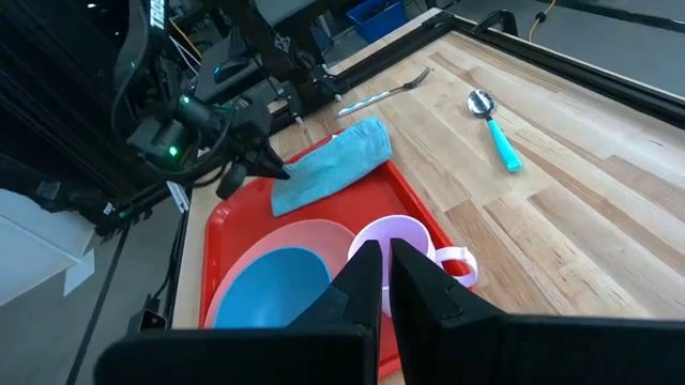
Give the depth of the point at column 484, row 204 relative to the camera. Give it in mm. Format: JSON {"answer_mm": 442}
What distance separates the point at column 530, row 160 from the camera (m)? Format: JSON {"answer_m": 0.457}
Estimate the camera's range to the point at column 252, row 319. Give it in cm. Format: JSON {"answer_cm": 41.1}
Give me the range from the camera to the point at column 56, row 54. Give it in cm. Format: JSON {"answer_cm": 202.5}
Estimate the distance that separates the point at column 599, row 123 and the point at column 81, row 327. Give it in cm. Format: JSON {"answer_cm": 266.8}
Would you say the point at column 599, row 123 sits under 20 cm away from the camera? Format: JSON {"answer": false}
